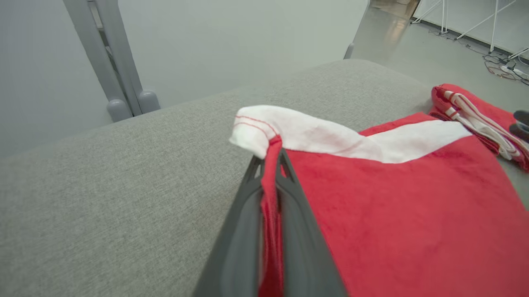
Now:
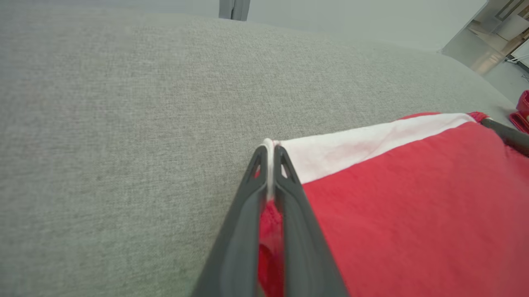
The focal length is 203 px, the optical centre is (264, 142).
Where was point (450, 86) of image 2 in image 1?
[360, 110]
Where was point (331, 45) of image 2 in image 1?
[216, 125]
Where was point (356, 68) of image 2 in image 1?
[246, 152]
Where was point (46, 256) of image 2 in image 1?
out of view
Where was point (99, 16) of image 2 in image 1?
out of view
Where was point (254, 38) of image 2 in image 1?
[104, 171]
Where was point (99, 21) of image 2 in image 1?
out of view
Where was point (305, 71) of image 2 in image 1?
[173, 201]
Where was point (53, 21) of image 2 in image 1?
out of view
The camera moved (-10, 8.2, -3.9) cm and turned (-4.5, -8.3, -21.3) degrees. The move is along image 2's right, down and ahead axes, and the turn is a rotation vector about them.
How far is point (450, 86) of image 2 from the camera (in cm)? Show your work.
Same point in image 1: (360, 110)
Lens distortion: too large to triangulate
Depth ≈ 30.7 cm
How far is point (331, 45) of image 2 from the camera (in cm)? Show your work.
Same point in image 1: (216, 125)
Lens distortion: small
Without the rotation = (216, 125) rotated by (4.5, 8.3, 21.3) degrees = (257, 99)
Shift in x = 257 − 331 = -74 px
Pixels from centre = 257 − 264 = -7 px
Depth = (focal length × move right − pixels from centre × move ahead) / shift = (203 × (-10) − (-7) × (-3.9)) / (-74) = (-2030 − 27.3) / (-74) = -2057.3 / (-74) = 27.8 cm
